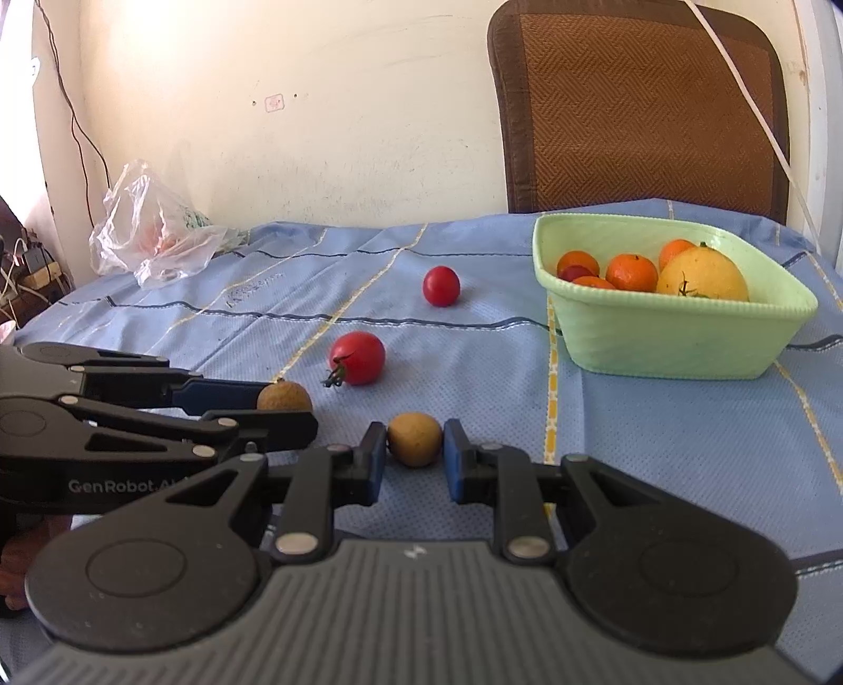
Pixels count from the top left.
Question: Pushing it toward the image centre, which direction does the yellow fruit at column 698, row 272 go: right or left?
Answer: Left

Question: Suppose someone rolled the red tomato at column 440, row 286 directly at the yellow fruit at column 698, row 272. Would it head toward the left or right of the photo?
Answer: Right

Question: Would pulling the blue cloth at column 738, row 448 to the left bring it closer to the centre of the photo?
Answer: Yes

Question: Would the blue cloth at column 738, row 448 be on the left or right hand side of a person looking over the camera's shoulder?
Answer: Right

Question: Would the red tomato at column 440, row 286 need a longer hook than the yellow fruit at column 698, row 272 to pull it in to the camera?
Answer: Yes

